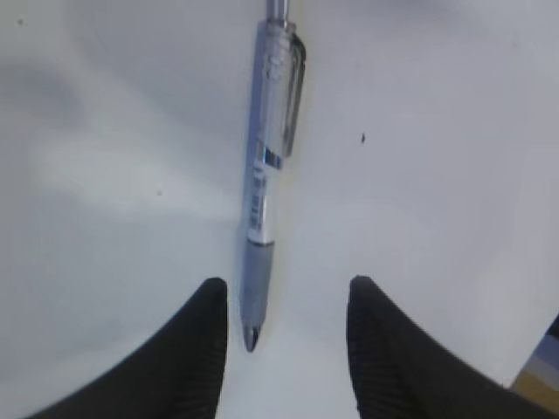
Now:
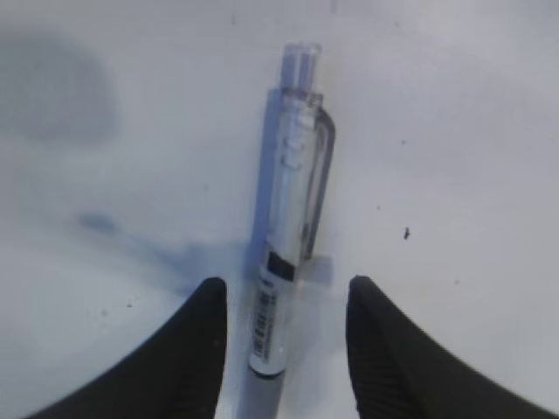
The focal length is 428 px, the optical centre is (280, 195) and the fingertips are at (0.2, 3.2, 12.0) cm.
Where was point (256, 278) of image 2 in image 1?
[250, 167]
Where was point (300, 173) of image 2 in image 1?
[281, 83]
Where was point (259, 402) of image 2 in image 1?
[257, 266]
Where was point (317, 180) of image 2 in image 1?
[294, 92]
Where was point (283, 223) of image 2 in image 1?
[269, 123]
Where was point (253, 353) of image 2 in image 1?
[250, 227]
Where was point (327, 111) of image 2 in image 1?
[299, 36]
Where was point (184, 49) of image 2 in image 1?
out of view
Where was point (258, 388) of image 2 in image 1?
[256, 255]
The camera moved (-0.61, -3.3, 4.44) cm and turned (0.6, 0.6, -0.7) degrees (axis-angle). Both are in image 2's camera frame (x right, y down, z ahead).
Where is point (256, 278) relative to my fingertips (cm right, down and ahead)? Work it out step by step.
Match in image 1: (250, 167)
Lens distortion: small
Without the rotation = (250, 167) rotated by (-0.6, -0.6, 0.7) degrees = (246, 171)
Disparity in y = 171 − 278 = -107 px
Pixels from centre = 171 − 195 = -24 px
Depth = (focal length × move down − pixels from centre × move ahead) ÷ disparity = (428 × (-3.3) − (-24) × 4.44) ÷ (-107) = (-1412.4 − (-106.56)) ÷ (-107) = -1305.84 ÷ (-107) = 12.2 cm
Right of the camera = (x − centre x) × depth ÷ focal length = (256 − 280) × 12.2 ÷ 428 = -0.7 cm
Down from the camera = (y − centre y) × depth ÷ focal length = (278 − 195) × 12.2 ÷ 428 = 2.4 cm
From the fingertips = (right, down, depth) − fingertips = (-0.7, 2.4, 12.2) − (0.2, 3.2, 12.0) = (-0.9, -0.8, 0.2) cm
If I closed now, would that point be between the fingertips? yes
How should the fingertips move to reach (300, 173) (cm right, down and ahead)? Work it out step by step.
Match in image 1: (281, 83)
Lens distortion: small
Without the rotation = (281, 83) rotated by (-0.6, -0.6, 0.7) degrees = (278, 88)
Disparity in y = 88 − 173 = -85 px
Pixels from centre = 88 − 195 = -107 px
Depth = (focal length × move down − pixels from centre × move ahead) ÷ disparity = (428 × (-3.3) − (-107) × 4.44) ÷ (-85) = (-1412.4 − (-475.08)) ÷ (-85) = -937.32 ÷ (-85) = 11.0 cm
Right of the camera = (x − centre x) × depth ÷ focal length = (300 − 280) × 11.0 ÷ 428 = 0.5 cm
Down from the camera = (y − centre y) × depth ÷ focal length = (173 − 195) × 11.0 ÷ 428 = -0.6 cm
From the fingertips = (right, down, depth) − fingertips = (0.5, -0.6, 11.0) − (0.2, 3.2, 12.0) = (0.3, -3.8, -1.0) cm
If I closed now, would that point be between the fingertips? no
